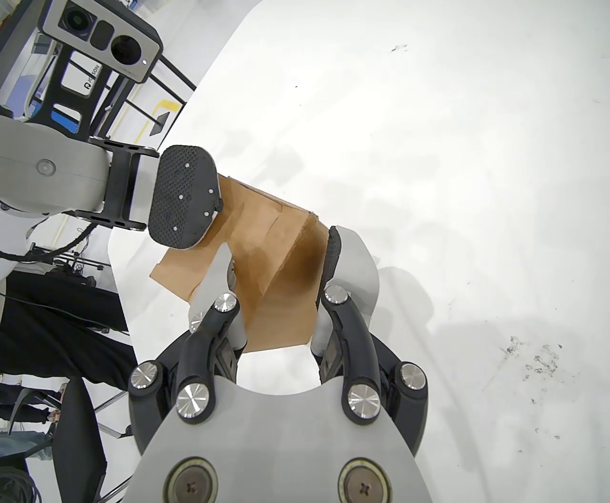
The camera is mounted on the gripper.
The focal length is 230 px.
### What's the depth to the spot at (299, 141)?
9.5 in

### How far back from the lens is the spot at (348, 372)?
2.5 in

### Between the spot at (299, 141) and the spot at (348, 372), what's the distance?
9.1 in

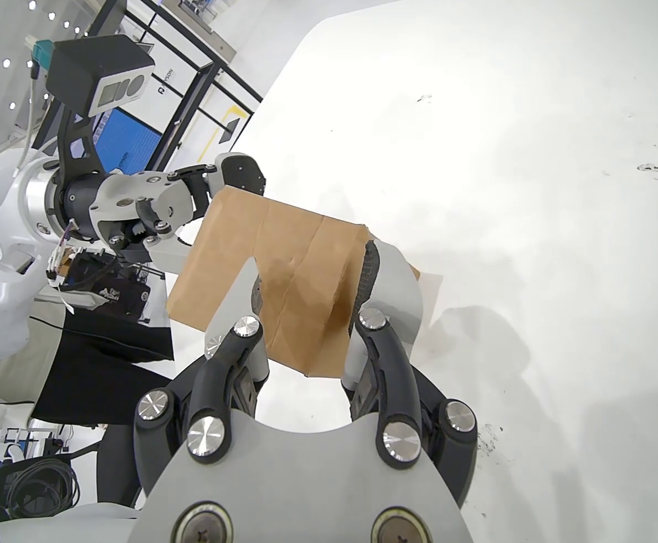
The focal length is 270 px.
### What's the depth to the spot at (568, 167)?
5.9 in

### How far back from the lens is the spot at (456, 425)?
2.7 in

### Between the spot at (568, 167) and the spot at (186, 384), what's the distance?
8.5 in

